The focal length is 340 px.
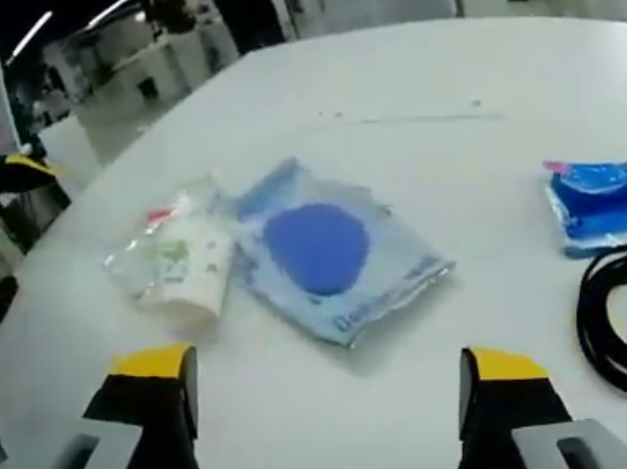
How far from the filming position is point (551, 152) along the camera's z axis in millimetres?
288

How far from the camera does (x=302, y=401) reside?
0.668ft

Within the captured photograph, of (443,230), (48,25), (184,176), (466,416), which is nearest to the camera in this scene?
(466,416)

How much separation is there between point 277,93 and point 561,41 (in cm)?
61.3

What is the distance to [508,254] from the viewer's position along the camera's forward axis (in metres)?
0.23

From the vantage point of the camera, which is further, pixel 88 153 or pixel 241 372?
pixel 88 153

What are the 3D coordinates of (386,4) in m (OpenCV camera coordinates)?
(0.247, -0.766, 0.949)

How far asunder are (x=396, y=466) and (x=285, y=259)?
0.18m

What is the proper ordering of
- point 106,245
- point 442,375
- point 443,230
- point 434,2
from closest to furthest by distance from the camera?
point 442,375
point 443,230
point 106,245
point 434,2

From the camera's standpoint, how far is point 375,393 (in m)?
0.19

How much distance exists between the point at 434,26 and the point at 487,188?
2.212 feet

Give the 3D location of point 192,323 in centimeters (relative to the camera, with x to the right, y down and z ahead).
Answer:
(-10.3, 7.8, 27.7)

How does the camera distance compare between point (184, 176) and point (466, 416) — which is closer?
point (466, 416)

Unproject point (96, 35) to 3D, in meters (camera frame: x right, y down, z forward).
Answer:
(-3.366, -2.928, 3.838)

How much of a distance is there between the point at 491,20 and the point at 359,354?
35.23 inches

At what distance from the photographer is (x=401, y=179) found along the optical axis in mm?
332

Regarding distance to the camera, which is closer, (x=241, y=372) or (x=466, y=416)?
(x=466, y=416)

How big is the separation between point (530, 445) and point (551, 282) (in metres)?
0.19

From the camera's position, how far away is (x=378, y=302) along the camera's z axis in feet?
0.72

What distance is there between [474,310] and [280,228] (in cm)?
18.0

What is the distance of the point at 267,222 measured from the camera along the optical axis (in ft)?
1.07

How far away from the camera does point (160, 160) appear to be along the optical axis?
566 mm

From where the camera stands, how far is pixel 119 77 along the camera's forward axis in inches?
164.69
